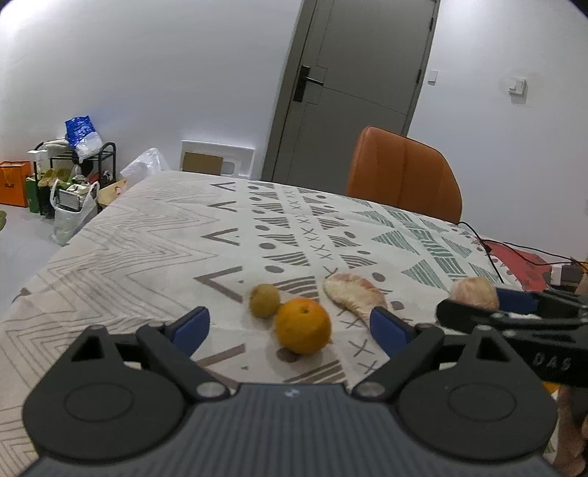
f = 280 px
1. Compared with the surface at column 207, row 207, is the surface at column 125, row 74 closer to the camera? Yes or no?
no
2. How far from the camera would you say the surface at column 172, row 85 is?
129.2 centimeters
3. the camera and the surface at column 86, row 228 less than 36 centimeters apart? Yes or no?
yes
4. i need the depth for the surface at column 283, row 342
18.4 centimeters
5. What is the Euclidean distance between the surface at column 125, row 74 and the surface at column 207, row 207?
156.8 centimeters
